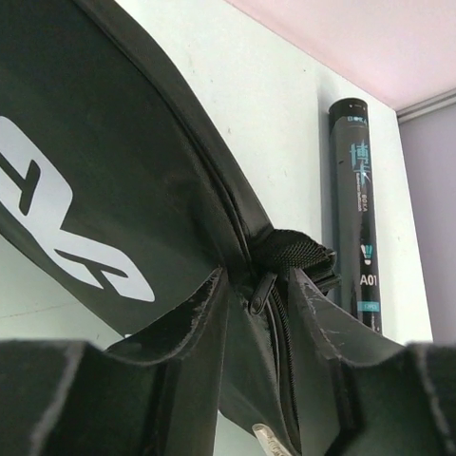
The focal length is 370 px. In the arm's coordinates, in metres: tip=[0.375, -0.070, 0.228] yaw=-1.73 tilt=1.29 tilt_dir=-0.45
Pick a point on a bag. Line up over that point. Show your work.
Bag: pixel (93, 159)
Spot straight below the gripper: (258, 275)
Offset right in the image ≈ -0.058 m
Offset up in the image ≈ 0.042 m
Image right, in the arm's axes = (cos(yaw), sin(yaw)) = (cos(-1.73), sin(-1.73)) = (-0.159, -0.987)
Image up, in the arm's axes = (-sin(yaw), cos(yaw)) = (0.987, -0.159)
Move = offset right · image right + offset up · image up = -0.058 · (-0.159, -0.987) + 0.042 · (0.987, -0.159) = (0.051, 0.051) m
New position = tip + move = (0.375, -0.070) + (0.051, 0.051) = (0.426, -0.019) m
Distance to move = √(0.051² + 0.051²) = 0.072 m
Already lined up (within 0.02 m)? 0.072 ≥ 0.02, so no
